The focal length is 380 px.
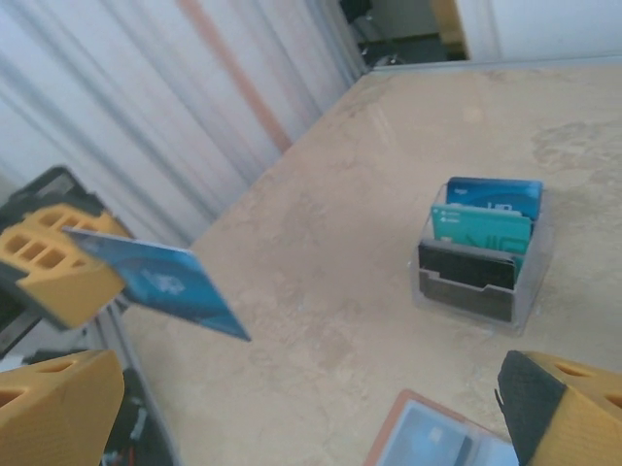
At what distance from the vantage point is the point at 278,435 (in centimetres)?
38.2

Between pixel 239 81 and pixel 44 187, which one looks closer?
pixel 44 187

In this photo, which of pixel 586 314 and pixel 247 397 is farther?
pixel 247 397

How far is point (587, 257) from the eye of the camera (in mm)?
344

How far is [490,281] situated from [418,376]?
4.27 inches

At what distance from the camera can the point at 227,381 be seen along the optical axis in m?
0.46

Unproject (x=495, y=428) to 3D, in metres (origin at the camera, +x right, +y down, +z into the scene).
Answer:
(0.145, 0.154, 0.294)

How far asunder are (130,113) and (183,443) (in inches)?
21.10

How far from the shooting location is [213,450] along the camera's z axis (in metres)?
0.41

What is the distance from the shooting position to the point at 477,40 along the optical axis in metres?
0.72

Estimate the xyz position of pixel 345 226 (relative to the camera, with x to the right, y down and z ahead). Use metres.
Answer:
(0.052, -0.006, 0.542)

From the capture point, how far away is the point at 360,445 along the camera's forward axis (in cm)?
33.7

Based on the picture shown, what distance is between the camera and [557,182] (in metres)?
0.41

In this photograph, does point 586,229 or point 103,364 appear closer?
point 103,364

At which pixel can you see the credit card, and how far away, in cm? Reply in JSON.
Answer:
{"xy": [160, 282], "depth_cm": 15.6}

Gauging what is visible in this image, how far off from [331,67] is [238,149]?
29.1 centimetres

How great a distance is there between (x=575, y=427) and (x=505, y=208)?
32.2 centimetres

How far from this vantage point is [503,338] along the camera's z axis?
1.098 feet
